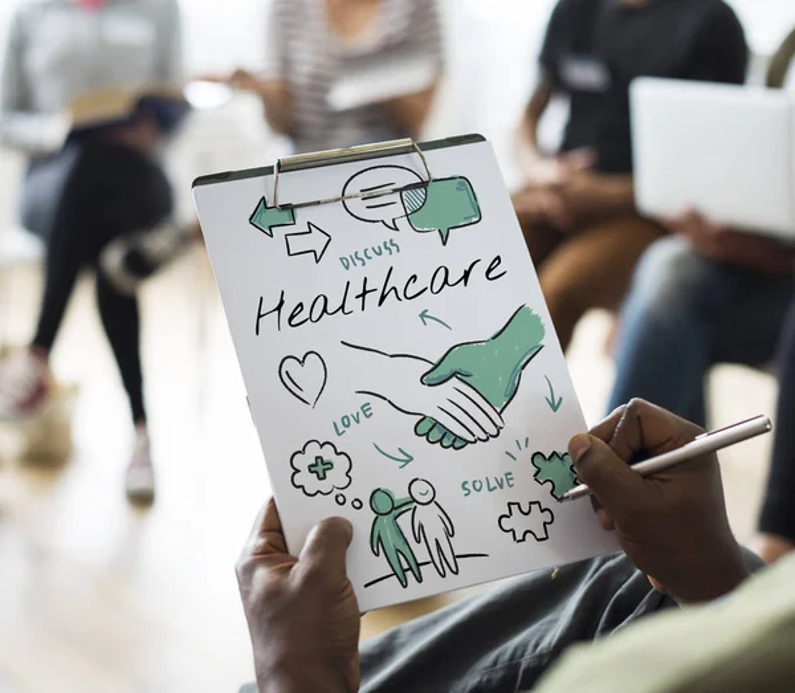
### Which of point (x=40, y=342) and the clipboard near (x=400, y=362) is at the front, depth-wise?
the clipboard near (x=400, y=362)

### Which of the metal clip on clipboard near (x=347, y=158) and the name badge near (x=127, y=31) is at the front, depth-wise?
the metal clip on clipboard

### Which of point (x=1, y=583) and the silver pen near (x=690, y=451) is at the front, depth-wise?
the silver pen near (x=690, y=451)

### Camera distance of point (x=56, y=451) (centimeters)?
roughly 274.2 centimeters

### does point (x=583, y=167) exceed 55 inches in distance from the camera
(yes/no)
yes

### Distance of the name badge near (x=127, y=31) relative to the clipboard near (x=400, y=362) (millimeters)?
roughly 1844 millimeters

